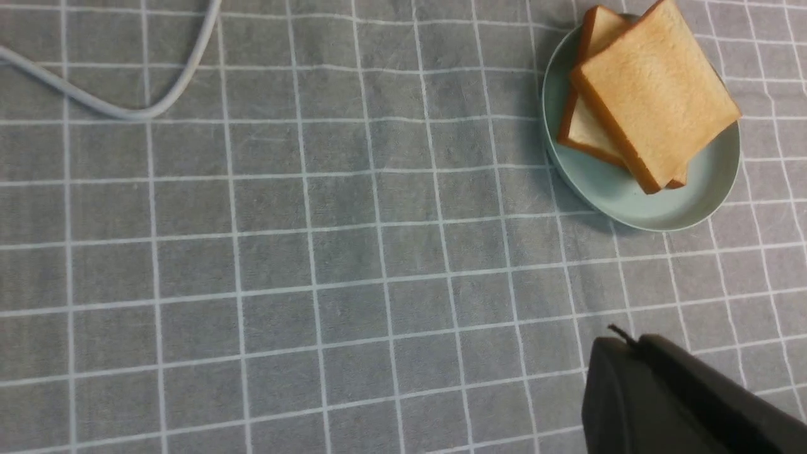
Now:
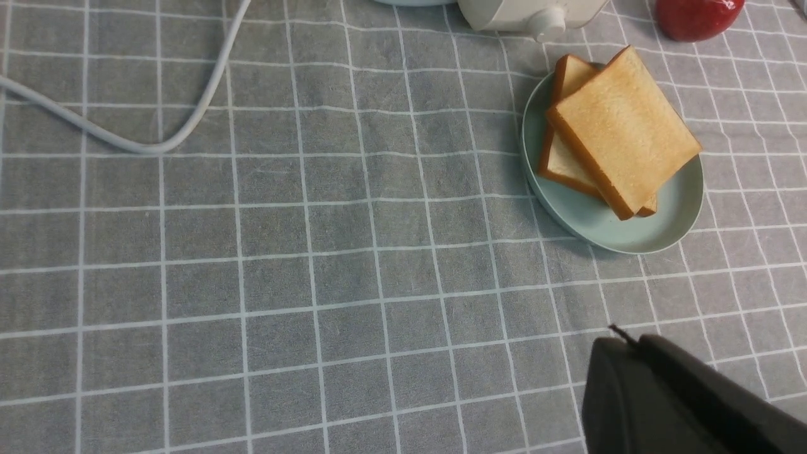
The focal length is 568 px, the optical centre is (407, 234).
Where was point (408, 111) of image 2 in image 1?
[417, 70]
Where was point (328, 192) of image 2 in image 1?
[328, 162]
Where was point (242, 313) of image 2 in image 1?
[238, 292]
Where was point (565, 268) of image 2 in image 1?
[583, 246]
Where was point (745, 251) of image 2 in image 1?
[780, 226]
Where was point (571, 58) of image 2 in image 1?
[601, 9]
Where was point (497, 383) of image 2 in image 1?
[505, 367]
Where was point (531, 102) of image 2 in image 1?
[554, 59]
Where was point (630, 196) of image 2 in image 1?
[657, 169]
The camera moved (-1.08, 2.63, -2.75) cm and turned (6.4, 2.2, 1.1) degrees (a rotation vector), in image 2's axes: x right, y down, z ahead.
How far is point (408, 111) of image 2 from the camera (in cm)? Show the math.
Match in image 1: (417, 70)
Lens distortion: small
Corrected for the turn = (417, 70) rotated by (-6.4, -2.2, -1.1) degrees = (393, 137)
Disparity in y = 137 - 111 = 26 px
Pixels from centre = 137 - 234 = -97 px
Depth = (focal length * move down - pixels from centre * move ahead) / disparity = (568 * 2.63 - (-97) * (-2.75)) / 26 = (1493.84 - 266.75) / 26 = 1227.09 / 26 = 47.2 cm
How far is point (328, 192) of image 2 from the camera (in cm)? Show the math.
Match in image 1: (328, 162)
Lens distortion: small
Corrected for the turn = (328, 162) rotated by (-6.4, -2.2, -1.1) degrees = (306, 227)
Disparity in y = 227 - 192 = 35 px
Pixels from centre = 227 - 234 = -7 px
Depth = (focal length * move down - pixels from centre * move ahead) / disparity = (568 * 2.63 - (-7) * (-2.75)) / 35 = (1493.84 - 19.25) / 35 = 1474.59 / 35 = 42.1 cm
